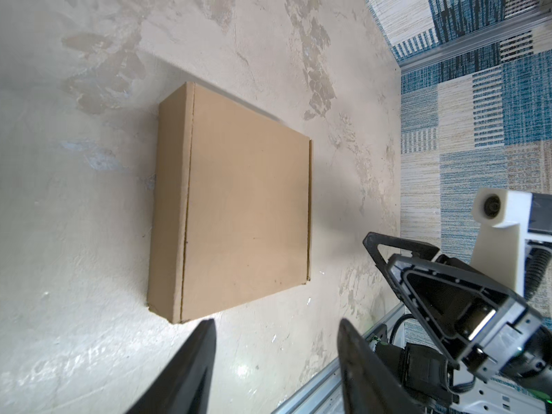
How far should I advance the hand so its fingertips are level with the paper box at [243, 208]?
Answer: About 10.6cm.
to reach the paper box do the jaws go right? True or false?
Answer: False.
